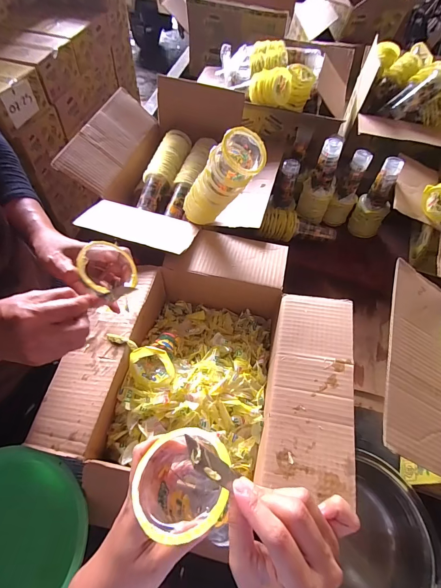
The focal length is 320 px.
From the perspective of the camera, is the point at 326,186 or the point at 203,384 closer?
the point at 203,384

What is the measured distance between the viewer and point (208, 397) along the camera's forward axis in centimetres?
50.3

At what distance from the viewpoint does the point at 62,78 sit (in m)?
1.255

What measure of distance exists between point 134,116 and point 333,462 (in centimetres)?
88.8

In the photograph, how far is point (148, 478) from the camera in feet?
0.799

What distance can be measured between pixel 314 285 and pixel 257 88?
50.3 centimetres

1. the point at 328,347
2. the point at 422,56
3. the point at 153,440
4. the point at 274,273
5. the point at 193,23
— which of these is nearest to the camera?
the point at 153,440

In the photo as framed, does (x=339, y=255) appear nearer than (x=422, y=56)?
Yes

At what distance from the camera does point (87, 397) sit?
1.554 ft

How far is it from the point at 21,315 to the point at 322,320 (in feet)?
1.422

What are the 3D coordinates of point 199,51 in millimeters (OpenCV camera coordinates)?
(-75, -874, 1142)

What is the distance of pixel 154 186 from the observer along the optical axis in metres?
0.749

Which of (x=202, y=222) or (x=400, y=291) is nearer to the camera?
(x=400, y=291)

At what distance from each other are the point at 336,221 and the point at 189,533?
2.683 feet

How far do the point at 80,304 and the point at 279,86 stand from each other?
2.436 ft

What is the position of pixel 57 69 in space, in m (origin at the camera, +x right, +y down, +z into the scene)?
(-0.629, -0.866, 1.219)

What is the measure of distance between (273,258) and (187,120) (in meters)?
0.490

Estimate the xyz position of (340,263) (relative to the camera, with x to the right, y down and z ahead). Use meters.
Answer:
(0.299, -0.076, 0.790)

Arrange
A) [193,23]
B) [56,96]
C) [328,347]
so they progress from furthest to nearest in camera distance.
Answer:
[56,96]
[193,23]
[328,347]

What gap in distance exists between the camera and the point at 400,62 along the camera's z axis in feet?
2.965

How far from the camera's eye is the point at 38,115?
1.158 metres

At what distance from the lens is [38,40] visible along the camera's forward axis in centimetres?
121.5

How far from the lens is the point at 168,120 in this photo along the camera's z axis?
85.4cm
